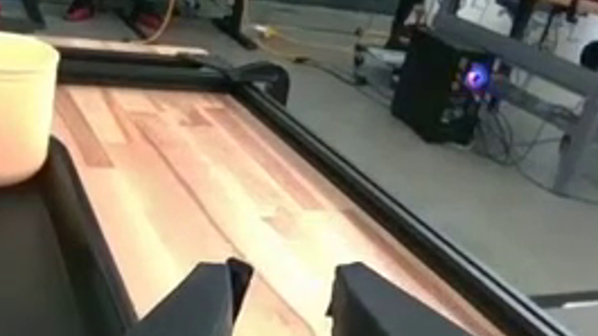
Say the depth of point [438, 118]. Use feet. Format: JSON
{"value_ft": 12.2}
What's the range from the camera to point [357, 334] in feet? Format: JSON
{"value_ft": 0.3}
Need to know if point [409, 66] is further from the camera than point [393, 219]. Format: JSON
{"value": true}
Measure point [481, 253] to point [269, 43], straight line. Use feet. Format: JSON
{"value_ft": 8.6}
